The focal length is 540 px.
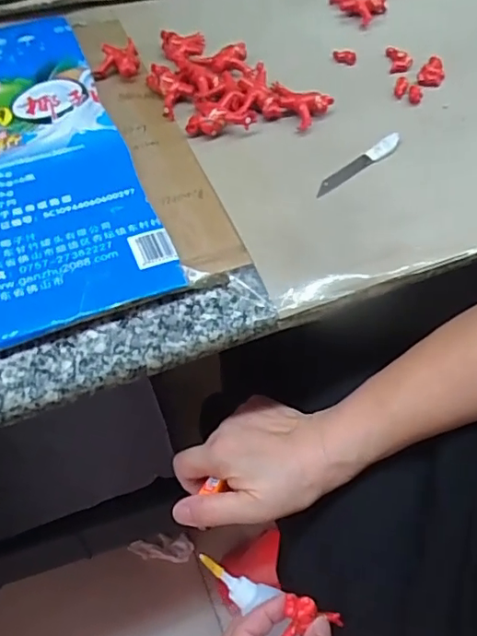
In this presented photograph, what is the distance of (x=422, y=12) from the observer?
47.6cm

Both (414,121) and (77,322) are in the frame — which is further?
(414,121)

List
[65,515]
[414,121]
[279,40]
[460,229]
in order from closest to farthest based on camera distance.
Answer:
[460,229]
[414,121]
[279,40]
[65,515]

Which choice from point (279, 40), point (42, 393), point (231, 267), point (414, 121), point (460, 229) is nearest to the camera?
point (42, 393)

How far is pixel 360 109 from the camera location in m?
0.411

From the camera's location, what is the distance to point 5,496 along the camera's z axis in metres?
0.790

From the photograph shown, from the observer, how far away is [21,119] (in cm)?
38.9

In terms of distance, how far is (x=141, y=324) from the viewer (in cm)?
30.8

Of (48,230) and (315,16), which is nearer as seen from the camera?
(48,230)

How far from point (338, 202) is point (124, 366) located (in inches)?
6.78

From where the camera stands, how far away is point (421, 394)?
32.8 cm

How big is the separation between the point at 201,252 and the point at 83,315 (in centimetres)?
7.9

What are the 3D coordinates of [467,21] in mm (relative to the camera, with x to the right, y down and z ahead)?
(198, -255, 473)

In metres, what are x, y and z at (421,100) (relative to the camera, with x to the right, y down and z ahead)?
(0.137, -0.163, 0.409)

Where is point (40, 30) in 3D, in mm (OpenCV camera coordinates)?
(-159, -230, 449)

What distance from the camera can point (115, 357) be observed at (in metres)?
0.297

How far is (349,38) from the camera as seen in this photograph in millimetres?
462

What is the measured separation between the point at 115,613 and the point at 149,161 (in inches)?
33.36

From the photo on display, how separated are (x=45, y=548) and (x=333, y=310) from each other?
612 millimetres

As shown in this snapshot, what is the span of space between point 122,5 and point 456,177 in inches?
12.54

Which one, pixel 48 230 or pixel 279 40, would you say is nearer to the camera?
pixel 48 230

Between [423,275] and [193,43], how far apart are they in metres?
0.253

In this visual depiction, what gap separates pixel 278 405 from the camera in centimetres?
39.7
